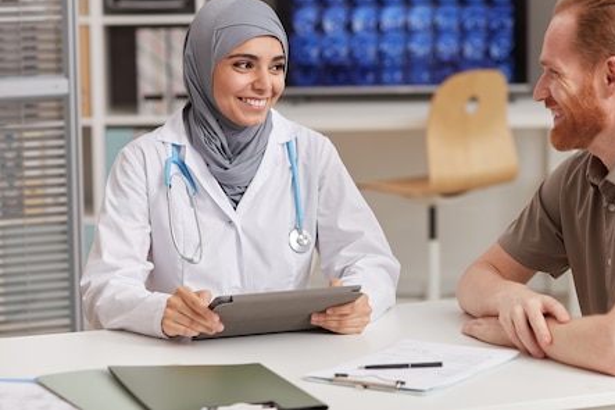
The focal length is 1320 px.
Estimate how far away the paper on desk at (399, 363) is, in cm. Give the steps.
Opposite edges: (305, 376), (518, 352)
True size ~ 31.6 cm
Size in pixels = sqrt((518 - 305)**2 + (376 - 352)**2) = 214 px
Distance = focal length * true size / size in pixels = 1320 * 31.6 / 214 = 194.9 cm
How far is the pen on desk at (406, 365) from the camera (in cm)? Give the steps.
Opposite edges: (359, 368), (443, 364)
True size ~ 12.3 cm
Size in pixels = sqrt((443 - 359)**2 + (368 - 364)**2) = 84 px
Distance = focal length * true size / size in pixels = 1320 * 12.3 / 84 = 193.3 cm
